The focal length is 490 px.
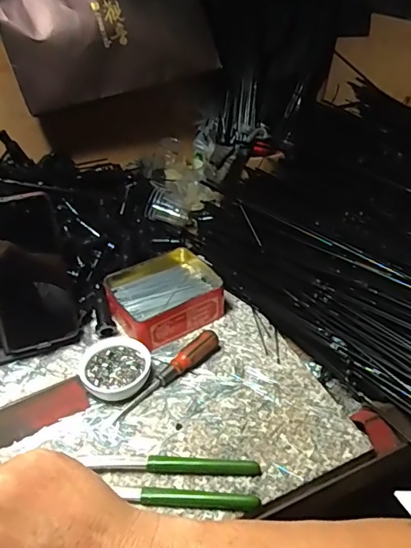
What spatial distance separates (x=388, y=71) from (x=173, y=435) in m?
0.603

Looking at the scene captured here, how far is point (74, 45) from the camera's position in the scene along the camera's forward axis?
639 mm

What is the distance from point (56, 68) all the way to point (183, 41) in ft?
0.604

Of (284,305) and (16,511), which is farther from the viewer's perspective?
(284,305)

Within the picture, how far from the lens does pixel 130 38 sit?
0.658 m

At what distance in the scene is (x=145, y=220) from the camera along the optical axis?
75.3 cm

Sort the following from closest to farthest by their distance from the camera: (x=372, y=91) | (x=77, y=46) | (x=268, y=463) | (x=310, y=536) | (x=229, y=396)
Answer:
1. (x=310, y=536)
2. (x=268, y=463)
3. (x=229, y=396)
4. (x=77, y=46)
5. (x=372, y=91)

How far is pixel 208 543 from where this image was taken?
0.186m

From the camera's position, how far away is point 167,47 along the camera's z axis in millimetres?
685

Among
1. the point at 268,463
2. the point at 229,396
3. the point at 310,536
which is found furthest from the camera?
the point at 229,396

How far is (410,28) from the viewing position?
2.189 ft

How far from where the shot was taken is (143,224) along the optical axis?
29.48 inches

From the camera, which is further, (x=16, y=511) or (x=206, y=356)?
(x=206, y=356)

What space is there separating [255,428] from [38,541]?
1.121 feet

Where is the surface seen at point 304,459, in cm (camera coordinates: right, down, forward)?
(9.1, 17.0, 45.6)

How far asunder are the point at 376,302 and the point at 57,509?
44.1 centimetres

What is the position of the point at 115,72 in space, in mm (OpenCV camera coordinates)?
(-125, -281, 667)

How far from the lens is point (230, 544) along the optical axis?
0.614ft

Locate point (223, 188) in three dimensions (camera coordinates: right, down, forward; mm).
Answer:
(28, -136, 774)

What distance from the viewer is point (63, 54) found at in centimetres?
64.0

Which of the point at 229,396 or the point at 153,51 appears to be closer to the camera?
the point at 229,396

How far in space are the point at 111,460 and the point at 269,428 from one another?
15.2 cm

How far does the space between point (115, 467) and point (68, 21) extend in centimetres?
54.5
